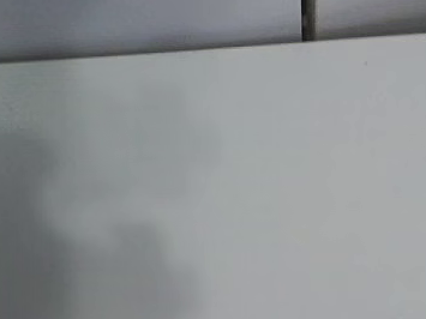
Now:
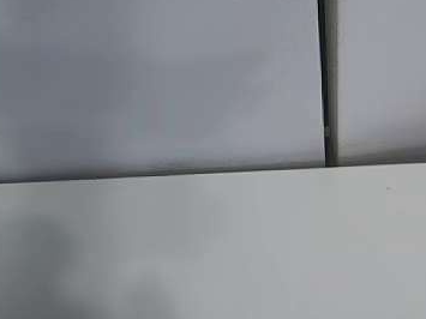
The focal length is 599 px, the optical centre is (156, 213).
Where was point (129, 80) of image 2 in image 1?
out of view
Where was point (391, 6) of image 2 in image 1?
out of view
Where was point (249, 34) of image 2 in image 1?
out of view
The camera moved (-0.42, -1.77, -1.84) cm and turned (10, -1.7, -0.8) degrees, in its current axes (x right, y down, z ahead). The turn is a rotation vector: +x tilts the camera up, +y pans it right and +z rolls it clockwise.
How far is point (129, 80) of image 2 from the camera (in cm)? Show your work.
Same point in image 1: out of view, so can't triangulate
Estimated depth ~ 42.7 cm
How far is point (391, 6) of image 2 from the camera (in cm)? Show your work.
Same point in image 1: out of view, so can't triangulate
Estimated depth ~ 37.2 cm
